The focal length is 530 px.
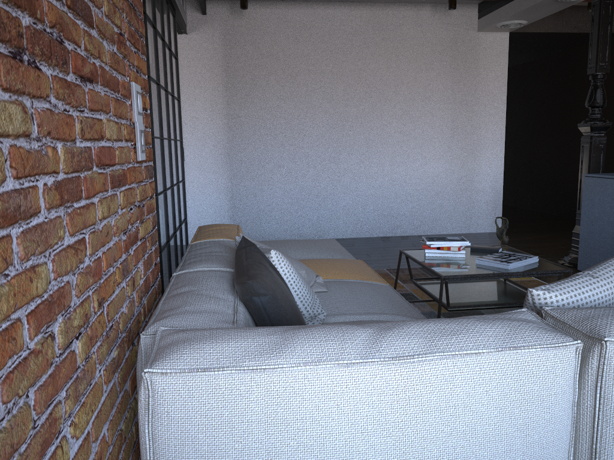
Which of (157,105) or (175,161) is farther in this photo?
(175,161)

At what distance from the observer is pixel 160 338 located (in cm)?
130

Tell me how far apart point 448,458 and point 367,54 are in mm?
5622

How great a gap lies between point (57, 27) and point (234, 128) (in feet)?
16.9

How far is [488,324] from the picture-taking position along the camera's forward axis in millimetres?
1329

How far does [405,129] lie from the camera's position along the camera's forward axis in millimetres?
6373

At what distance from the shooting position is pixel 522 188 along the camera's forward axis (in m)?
9.05

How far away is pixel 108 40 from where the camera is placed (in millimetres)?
1470

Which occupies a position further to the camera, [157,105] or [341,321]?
[157,105]

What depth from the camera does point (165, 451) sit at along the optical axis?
114 cm

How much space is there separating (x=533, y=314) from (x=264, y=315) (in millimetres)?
799

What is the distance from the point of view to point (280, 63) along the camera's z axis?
19.9ft

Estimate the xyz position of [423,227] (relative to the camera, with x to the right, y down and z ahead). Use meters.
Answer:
(1.45, -0.08, 6.60)

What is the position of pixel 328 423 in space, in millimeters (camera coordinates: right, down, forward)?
(48, 420, 1171)

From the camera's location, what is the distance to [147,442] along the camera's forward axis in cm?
115

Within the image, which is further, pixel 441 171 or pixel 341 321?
pixel 441 171

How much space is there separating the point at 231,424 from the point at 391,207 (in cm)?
554

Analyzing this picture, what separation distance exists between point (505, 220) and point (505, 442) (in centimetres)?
252

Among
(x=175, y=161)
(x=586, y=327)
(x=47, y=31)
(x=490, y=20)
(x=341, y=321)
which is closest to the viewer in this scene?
(x=47, y=31)

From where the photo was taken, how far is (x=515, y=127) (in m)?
9.19

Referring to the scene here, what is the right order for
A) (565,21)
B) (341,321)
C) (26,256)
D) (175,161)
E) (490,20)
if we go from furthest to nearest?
(565,21)
(490,20)
(175,161)
(341,321)
(26,256)

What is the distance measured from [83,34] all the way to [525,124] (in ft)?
28.9

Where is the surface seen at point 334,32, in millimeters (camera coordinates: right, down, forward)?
(313, -2310, 6092)
